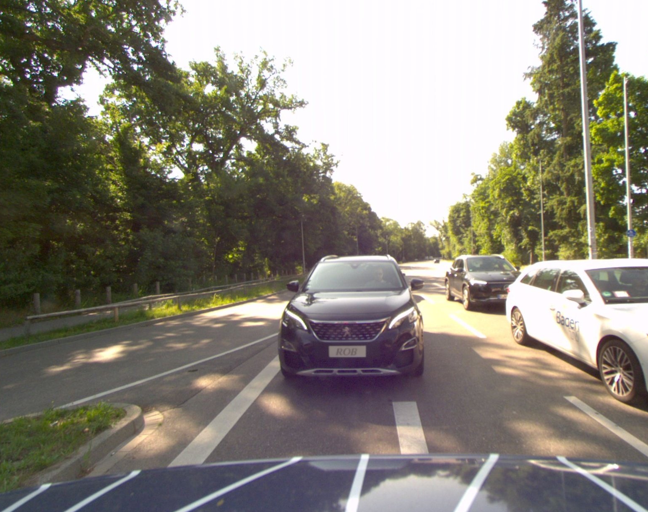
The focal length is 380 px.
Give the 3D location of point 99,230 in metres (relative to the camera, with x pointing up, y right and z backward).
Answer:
(1.29, -11.33, -21.10)

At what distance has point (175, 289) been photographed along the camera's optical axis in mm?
21881

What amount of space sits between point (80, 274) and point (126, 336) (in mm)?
9955

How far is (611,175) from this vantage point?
28451 millimetres

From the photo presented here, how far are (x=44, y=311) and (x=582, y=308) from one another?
18646 millimetres

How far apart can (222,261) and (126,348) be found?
27.1m

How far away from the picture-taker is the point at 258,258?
43.4 metres

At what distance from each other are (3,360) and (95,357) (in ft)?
6.43

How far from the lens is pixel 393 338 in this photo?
430cm

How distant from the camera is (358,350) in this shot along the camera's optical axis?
4.24 m

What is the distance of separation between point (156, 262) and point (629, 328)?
21713 millimetres

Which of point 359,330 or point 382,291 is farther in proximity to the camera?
point 382,291

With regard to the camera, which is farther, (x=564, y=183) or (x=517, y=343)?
(x=564, y=183)

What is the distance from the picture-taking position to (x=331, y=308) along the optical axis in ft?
15.8

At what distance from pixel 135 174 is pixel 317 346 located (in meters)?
22.8

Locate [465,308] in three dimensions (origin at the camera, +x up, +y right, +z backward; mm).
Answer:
(-1518, 4109, -10564)

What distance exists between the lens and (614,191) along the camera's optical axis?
94.8 feet

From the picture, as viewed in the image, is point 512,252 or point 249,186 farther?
point 512,252

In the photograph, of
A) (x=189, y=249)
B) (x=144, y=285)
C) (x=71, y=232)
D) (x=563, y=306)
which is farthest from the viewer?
(x=189, y=249)

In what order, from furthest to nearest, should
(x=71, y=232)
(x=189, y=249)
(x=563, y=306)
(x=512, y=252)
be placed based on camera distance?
(x=512, y=252), (x=189, y=249), (x=71, y=232), (x=563, y=306)

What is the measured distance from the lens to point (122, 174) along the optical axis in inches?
1033

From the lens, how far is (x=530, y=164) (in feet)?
134

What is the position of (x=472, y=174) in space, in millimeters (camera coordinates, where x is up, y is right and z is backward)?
(15662, 29014, -71335)
